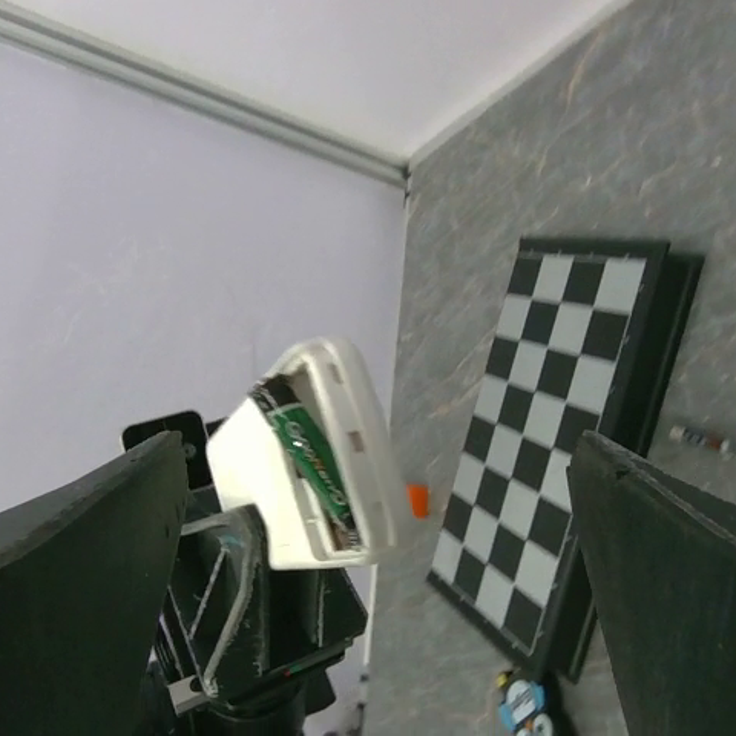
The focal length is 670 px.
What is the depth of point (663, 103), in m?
0.505
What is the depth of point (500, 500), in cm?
52.4
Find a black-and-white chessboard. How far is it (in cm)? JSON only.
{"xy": [557, 391], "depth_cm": 49.2}
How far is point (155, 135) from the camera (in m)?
0.769
